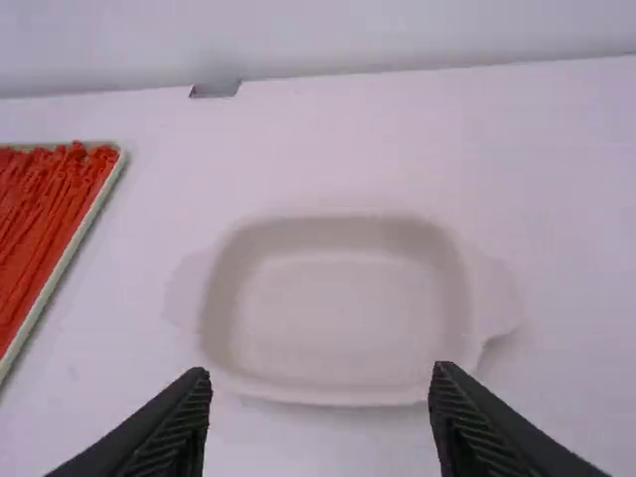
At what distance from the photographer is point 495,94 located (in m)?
0.420

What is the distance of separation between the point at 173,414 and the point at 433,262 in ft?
0.827

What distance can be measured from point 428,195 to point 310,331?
0.538 ft

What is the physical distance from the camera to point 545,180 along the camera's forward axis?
0.344 metres

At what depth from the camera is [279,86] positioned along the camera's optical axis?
19.20 inches

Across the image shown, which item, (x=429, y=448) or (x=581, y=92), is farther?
(x=581, y=92)

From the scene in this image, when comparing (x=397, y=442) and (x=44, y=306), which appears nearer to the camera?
(x=397, y=442)

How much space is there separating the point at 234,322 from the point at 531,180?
284 millimetres

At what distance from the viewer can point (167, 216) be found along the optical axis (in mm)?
384

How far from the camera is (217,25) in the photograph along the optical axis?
0.467 metres

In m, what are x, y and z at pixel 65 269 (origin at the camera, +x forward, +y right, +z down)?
(0.362, -0.238, 0.025)

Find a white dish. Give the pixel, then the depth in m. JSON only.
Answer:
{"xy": [338, 309], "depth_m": 0.298}

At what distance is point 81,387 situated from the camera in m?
0.294

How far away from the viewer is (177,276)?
28.9cm

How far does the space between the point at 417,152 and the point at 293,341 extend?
223 mm

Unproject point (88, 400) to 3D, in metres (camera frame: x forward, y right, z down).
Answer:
(0.287, -0.171, 0.118)

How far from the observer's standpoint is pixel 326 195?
37.1cm

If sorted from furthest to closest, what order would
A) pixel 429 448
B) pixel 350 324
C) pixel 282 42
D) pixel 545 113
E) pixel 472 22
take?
pixel 282 42
pixel 472 22
pixel 545 113
pixel 350 324
pixel 429 448
